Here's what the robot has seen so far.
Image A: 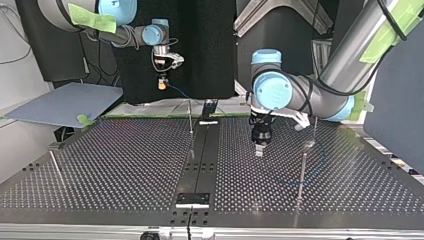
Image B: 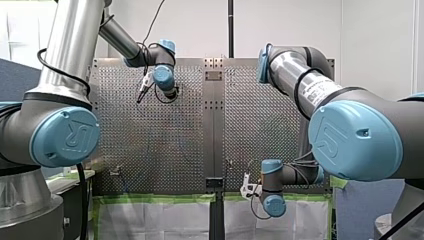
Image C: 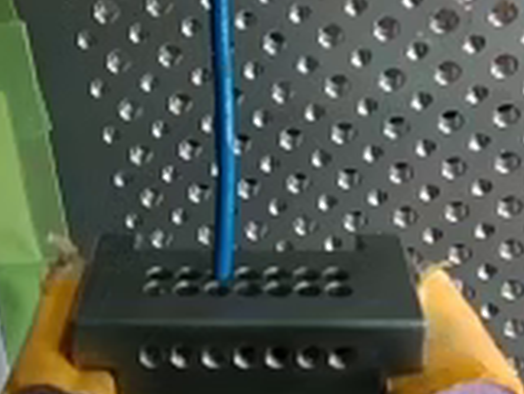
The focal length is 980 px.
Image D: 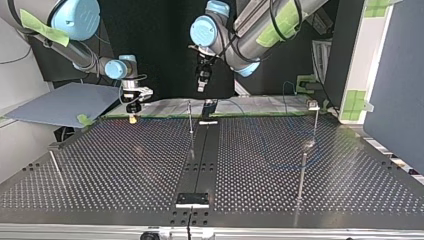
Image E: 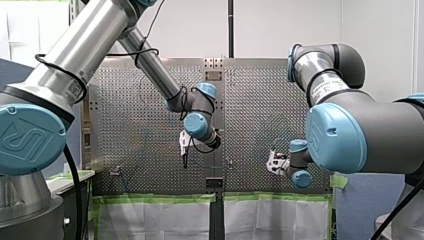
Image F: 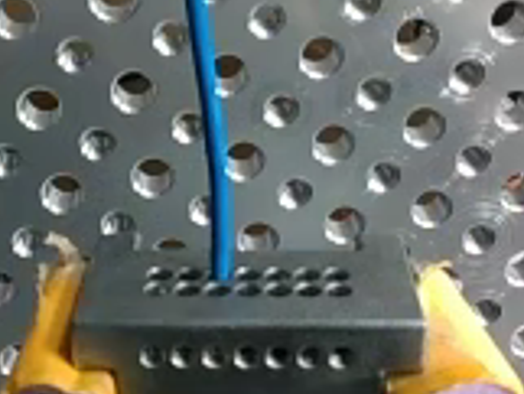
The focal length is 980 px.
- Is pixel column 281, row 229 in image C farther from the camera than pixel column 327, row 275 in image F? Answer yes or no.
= Yes
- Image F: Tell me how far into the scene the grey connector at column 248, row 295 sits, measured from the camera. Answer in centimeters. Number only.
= 12.2
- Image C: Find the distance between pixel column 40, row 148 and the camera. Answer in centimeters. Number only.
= 38.5
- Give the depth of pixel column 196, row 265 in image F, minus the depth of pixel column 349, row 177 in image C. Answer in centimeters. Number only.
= -26.3
